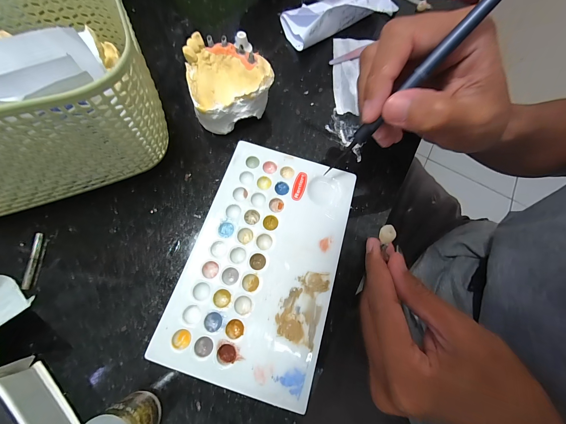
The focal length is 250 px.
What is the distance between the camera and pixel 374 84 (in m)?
0.135

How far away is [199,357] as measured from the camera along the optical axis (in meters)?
0.139

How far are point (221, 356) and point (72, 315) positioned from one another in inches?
3.80

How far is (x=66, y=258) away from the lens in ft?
0.529

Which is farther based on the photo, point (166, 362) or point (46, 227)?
point (46, 227)

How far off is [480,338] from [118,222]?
0.793 feet

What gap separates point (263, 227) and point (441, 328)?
0.412ft

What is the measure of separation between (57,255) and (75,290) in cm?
2.9

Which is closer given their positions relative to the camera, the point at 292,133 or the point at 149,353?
the point at 149,353

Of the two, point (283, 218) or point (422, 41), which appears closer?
point (422, 41)

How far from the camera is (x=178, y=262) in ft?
0.544

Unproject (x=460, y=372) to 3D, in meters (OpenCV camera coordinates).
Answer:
(0.096, 0.087, 0.133)

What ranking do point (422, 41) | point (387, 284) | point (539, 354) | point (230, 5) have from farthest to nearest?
1. point (230, 5)
2. point (539, 354)
3. point (387, 284)
4. point (422, 41)

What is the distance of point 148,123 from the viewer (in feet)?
0.493

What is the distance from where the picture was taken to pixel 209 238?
0.162 metres

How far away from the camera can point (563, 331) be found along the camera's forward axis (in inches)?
7.52

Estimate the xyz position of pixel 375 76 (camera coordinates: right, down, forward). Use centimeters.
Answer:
(5.0, -7.4, 13.3)

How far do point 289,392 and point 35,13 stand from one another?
0.282 meters

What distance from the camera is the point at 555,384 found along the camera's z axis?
18.5cm

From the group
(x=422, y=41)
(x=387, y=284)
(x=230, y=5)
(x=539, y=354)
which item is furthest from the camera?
(x=230, y=5)

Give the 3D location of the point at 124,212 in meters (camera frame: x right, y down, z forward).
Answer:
(-0.113, 0.001, 0.175)

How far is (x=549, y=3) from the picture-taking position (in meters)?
0.915

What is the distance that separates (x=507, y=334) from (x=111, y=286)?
326mm
